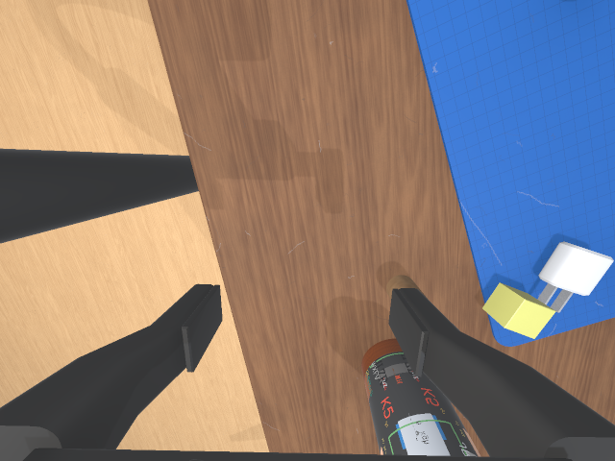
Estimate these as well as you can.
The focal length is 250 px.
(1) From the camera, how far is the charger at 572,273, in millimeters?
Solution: Roughly 169 mm.
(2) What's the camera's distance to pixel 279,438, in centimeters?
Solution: Roughly 24.7 cm.
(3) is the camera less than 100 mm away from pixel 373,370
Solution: No.
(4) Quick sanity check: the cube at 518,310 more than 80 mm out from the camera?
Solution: Yes.
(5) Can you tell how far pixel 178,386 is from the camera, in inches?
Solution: Roughly 42.9 in.
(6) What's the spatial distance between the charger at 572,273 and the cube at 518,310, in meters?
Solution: Roughly 0.044 m.
